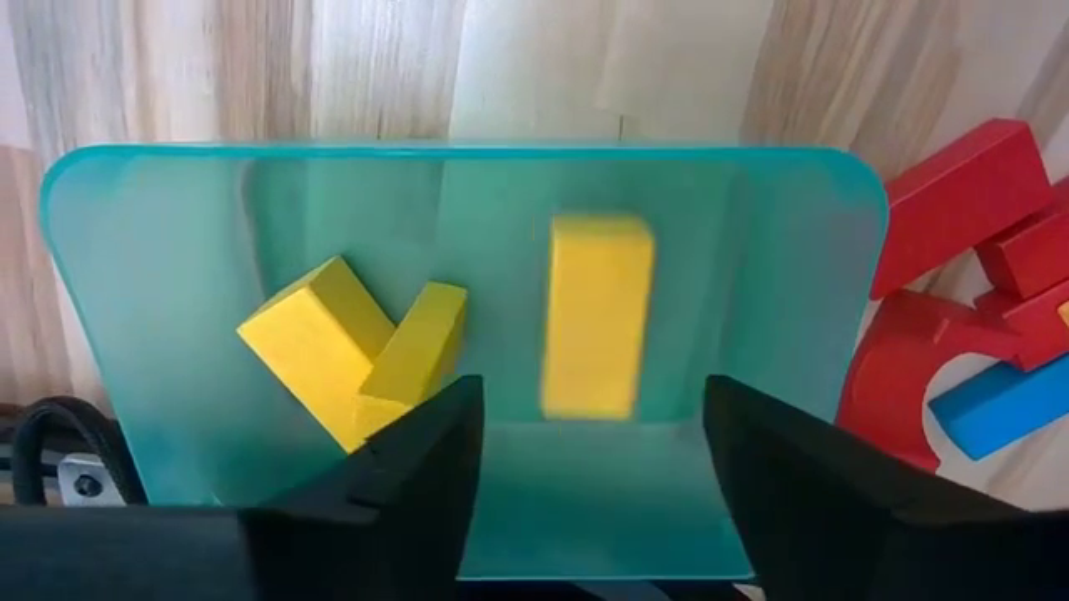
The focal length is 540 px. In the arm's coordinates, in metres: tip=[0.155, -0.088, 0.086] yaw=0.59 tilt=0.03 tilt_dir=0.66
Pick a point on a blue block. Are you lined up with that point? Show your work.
Blue block: at (1008, 401)
Spot straight below the gripper: (569, 314)
Error right in the picture ≈ 0.165 m
Error up in the picture ≈ -0.045 m
Picture right, in the arm's axes = (cos(yaw), sin(yaw)) = (cos(0.59), sin(0.59)) = (0.831, 0.556)
Picture up, in the arm's axes = (-sin(yaw), cos(yaw)) = (-0.556, 0.831)
Move = error right × picture right + error up × picture up = 0.165 × (0.831, 0.556) + (-0.045) × (-0.556, 0.831) = (0.162, 0.054) m
Goal = tip + move = (0.155, -0.088) + (0.162, 0.054) = (0.317, -0.034) m
Length of the move = √(0.162² + 0.054²) = 0.171 m
Lined up (within 0.02 m)? 0.171 ≥ 0.02, so no
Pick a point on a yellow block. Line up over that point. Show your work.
Yellow block: at (603, 244)
Spot straight below the gripper: (569, 314)
Error right in the picture ≈ 0.009 m
Error up in the picture ≈ 0.022 m
Picture right, in the arm's axes = (cos(yaw), sin(yaw)) = (cos(0.59), sin(0.59)) = (0.831, 0.556)
Picture up, in the arm's axes = (-sin(yaw), cos(yaw)) = (-0.556, 0.831)
Move = error right × picture right + error up × picture up = 0.009 × (0.831, 0.556) + 0.022 × (-0.556, 0.831) = (-0.005, 0.023) m
Goal = tip + move = (0.155, -0.088) + (-0.005, 0.023) = (0.150, -0.065) m
Length of the move = √((-0.005)² + 0.023²) = 0.024 m
Lined up already (within 0.02 m)? 0.024 ≥ 0.02, so no
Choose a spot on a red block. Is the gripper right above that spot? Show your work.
Red block: at (977, 186)
Spot straight below the gripper: (569, 314)
Error right in the picture ≈ 0.128 m
Error up in the picture ≈ 0.033 m
Picture right, in the arm's axes = (cos(yaw), sin(yaw)) = (cos(0.59), sin(0.59)) = (0.831, 0.556)
Picture up, in the arm's axes = (-sin(yaw), cos(yaw)) = (-0.556, 0.831)
Move = error right × picture right + error up × picture up = 0.128 × (0.831, 0.556) + 0.033 × (-0.556, 0.831) = (0.088, 0.099) m
Goal = tip + move = (0.155, -0.088) + (0.088, 0.099) = (0.243, 0.011) m
Length of the move = √(0.088² + 0.099²) = 0.132 m
Lined up (within 0.02 m)? 0.132 ≥ 0.02, so no
